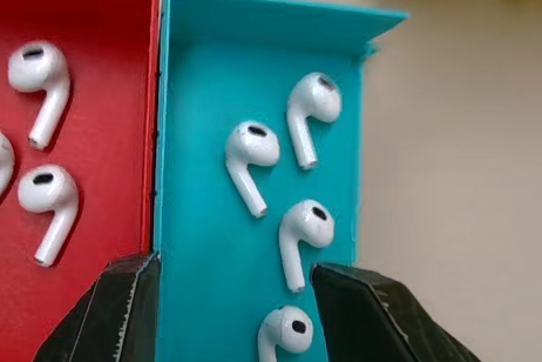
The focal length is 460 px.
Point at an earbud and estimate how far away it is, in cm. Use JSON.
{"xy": [38, 67], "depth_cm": 13.5}
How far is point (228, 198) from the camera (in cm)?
15.6
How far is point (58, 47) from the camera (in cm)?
14.7
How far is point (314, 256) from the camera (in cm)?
15.9
